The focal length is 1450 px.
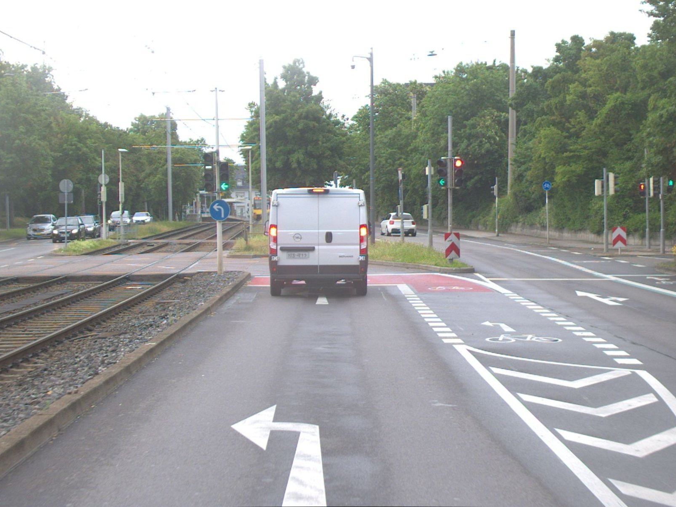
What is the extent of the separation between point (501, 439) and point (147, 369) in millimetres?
5427

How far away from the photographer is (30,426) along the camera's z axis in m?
10.0

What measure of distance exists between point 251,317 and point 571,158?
4778 cm

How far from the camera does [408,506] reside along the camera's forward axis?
26.1 ft

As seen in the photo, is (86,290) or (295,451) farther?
(86,290)

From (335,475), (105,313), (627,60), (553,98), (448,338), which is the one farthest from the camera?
(553,98)

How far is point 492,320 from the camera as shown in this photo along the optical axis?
2252cm

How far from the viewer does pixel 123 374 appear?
1354 cm

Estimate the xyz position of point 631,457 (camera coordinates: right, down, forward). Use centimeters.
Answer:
(193, 134, 953)

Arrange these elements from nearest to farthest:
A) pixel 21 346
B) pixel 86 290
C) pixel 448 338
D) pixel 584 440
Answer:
pixel 584 440
pixel 448 338
pixel 21 346
pixel 86 290

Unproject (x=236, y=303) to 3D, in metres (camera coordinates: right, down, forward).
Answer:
(-1.89, 0.93, 27.00)

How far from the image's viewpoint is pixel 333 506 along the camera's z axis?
795cm

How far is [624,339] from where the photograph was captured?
749 inches

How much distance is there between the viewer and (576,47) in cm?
7562

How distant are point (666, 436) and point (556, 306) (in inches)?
599

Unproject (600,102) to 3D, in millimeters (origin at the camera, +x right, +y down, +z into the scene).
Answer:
(13136, -7503, 72291)

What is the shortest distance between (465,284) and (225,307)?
9822 millimetres

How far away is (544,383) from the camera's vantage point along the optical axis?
1396 centimetres

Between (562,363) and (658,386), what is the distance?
2.21m

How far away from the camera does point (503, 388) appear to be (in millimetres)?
13615

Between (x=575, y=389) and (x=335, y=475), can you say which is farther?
(x=575, y=389)

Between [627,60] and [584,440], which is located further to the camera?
[627,60]

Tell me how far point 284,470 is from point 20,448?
1696mm
